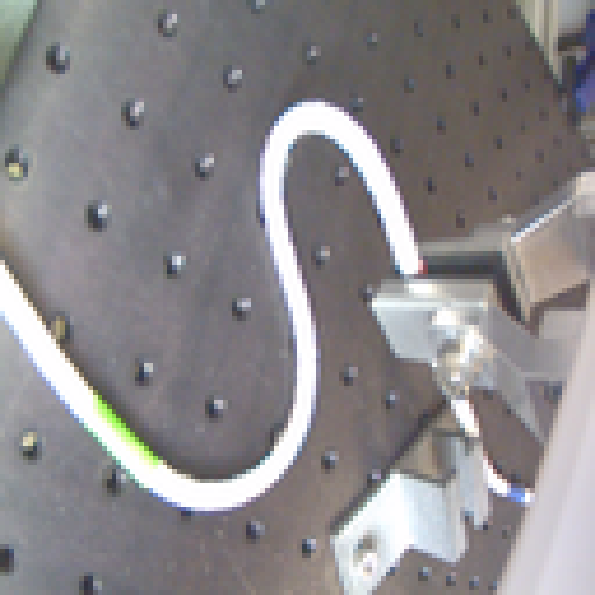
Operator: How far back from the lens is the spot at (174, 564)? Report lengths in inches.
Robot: About 5.3 inches
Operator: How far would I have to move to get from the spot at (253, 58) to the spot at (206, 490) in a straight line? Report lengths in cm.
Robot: About 10.3 centimeters
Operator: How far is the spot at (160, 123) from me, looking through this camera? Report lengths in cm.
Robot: About 13.4 centimeters
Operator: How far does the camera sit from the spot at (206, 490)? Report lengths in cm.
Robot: About 13.6 centimeters
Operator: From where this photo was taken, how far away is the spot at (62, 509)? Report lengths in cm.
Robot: About 11.6 centimeters
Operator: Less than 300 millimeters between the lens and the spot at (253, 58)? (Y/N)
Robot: Y
